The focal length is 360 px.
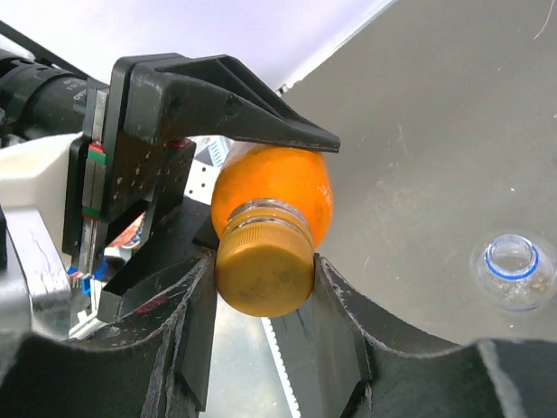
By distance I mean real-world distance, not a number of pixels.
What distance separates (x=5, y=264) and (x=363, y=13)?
788 mm

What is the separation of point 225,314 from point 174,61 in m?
0.57

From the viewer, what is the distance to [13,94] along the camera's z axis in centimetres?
15.5

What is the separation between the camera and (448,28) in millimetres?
569

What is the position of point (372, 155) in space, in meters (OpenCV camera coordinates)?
(0.152, -0.086, 0.577)

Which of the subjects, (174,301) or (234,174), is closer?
(174,301)

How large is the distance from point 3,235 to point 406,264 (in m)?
0.49

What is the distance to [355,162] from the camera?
59.1cm

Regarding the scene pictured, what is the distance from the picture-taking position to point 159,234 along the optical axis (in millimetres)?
189

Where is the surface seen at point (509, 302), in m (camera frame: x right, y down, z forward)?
(0.278, 0.113, 0.421)

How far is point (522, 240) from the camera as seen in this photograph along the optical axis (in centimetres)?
24.1

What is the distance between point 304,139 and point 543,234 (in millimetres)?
396

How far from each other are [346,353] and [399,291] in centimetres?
45.3

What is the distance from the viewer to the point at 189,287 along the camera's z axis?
0.341ft

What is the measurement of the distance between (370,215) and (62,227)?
474 mm

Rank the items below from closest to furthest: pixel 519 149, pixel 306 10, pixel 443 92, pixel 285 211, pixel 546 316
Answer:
pixel 285 211, pixel 546 316, pixel 519 149, pixel 443 92, pixel 306 10

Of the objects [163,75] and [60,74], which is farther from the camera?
[60,74]

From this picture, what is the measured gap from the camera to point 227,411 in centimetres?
57.8

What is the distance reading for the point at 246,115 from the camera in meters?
0.15

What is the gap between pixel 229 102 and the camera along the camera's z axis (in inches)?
5.48

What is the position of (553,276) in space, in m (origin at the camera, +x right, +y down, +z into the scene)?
(0.317, 0.078, 0.404)

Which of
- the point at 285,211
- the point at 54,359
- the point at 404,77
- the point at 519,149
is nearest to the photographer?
the point at 54,359

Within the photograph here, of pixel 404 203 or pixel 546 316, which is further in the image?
pixel 404 203
